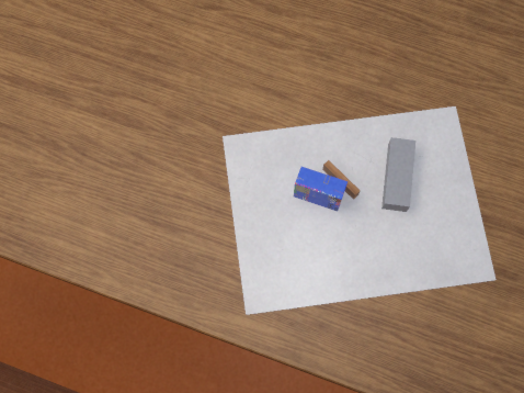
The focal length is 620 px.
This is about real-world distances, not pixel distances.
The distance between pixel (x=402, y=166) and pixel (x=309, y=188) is 158 mm.
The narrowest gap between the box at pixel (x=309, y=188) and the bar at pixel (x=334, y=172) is 5 mm.
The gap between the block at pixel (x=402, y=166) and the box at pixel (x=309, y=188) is 62 mm.
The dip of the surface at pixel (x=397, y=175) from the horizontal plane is 0°.
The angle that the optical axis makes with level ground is 71°.
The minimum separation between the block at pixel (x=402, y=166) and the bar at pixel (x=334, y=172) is 38 mm.
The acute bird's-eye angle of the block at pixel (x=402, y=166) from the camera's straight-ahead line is 10°.
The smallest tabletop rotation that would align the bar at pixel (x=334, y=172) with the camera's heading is 41°.
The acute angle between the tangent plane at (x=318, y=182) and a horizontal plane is 0°.
